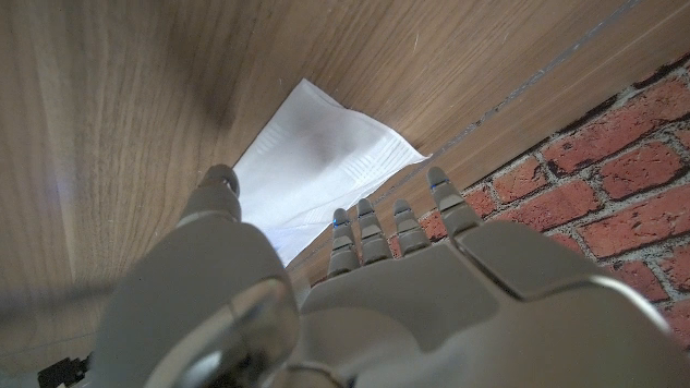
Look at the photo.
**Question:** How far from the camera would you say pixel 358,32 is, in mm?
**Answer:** approx. 148 millimeters

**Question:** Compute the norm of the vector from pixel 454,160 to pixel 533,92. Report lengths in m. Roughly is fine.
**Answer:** approx. 0.12 meters

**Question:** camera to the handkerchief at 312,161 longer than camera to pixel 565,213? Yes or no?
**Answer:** no

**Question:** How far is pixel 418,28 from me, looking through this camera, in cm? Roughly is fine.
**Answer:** approx. 16 centimeters

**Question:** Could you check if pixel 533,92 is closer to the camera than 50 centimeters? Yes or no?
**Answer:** yes

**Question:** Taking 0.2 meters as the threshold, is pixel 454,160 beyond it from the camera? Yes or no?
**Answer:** yes

